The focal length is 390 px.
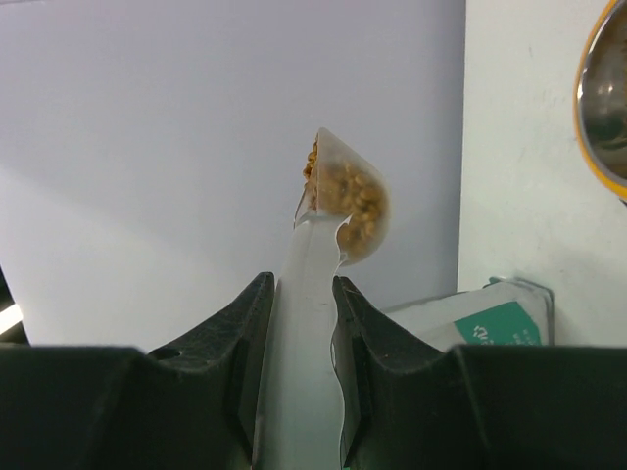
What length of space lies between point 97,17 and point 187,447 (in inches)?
31.38

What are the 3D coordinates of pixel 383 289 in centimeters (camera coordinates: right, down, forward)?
(15.1, 11.7, 81.1)

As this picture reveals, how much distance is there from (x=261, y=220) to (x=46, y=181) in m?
0.415

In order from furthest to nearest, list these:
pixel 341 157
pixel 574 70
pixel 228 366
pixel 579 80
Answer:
pixel 574 70 > pixel 579 80 > pixel 341 157 > pixel 228 366

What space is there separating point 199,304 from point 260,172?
30.7 centimetres

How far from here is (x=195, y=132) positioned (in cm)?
71.1

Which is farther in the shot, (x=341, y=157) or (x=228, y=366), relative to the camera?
(x=341, y=157)

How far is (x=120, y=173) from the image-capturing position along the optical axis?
728 mm

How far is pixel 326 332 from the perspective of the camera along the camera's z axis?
126 millimetres

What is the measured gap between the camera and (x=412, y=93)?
69.9 cm

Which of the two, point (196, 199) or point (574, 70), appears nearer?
point (574, 70)

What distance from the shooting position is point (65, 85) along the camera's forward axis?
0.680m

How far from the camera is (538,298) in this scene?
0.454 m

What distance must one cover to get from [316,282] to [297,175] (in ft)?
2.013

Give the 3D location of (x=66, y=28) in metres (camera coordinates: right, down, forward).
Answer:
(-0.420, -0.351, 0.653)

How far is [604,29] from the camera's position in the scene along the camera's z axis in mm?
285

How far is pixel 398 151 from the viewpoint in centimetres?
72.8

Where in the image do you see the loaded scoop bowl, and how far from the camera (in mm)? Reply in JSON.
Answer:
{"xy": [351, 204], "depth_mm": 171}
